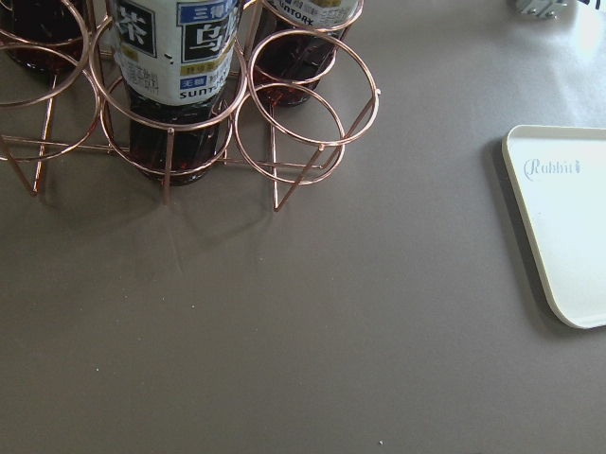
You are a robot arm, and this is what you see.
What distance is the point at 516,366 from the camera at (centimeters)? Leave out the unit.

39.6

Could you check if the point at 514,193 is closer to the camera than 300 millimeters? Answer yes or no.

No

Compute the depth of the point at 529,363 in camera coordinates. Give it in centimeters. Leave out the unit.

40.2

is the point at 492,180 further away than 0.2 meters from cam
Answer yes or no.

Yes

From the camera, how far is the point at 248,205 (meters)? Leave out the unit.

0.364

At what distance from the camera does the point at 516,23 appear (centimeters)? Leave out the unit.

55.3

